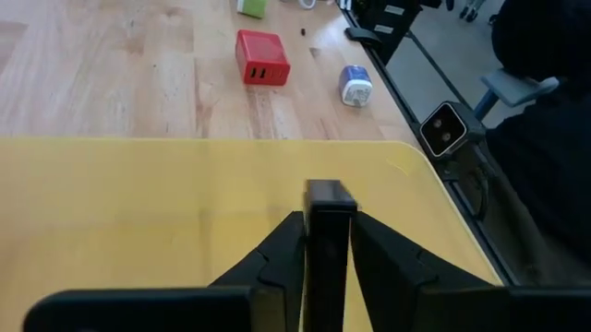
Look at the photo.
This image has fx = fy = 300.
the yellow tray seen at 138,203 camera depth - 17.6 cm.
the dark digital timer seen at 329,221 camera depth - 9.5 cm.
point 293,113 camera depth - 29.5 cm.
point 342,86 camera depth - 32.6 cm.
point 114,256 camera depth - 17.2 cm.
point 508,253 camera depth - 26.8 cm.
